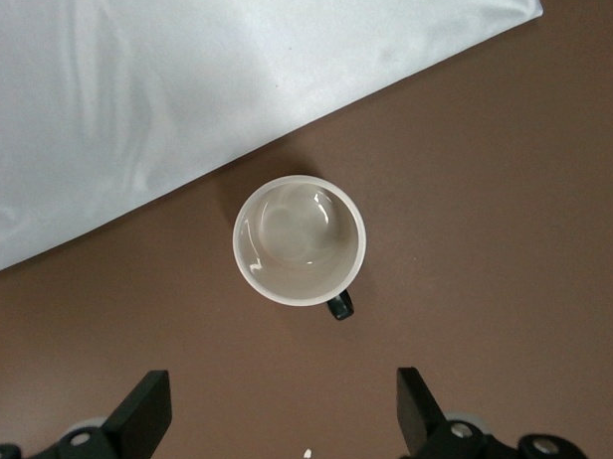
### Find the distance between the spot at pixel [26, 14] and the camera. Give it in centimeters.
~33.1 cm

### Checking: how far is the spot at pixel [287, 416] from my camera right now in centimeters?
~39.3 cm

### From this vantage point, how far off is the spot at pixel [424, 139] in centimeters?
~34.7 cm

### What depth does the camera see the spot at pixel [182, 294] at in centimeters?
~37.3 cm

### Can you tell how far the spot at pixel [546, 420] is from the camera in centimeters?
~39.1 cm

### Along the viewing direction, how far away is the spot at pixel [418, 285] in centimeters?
~36.9 cm

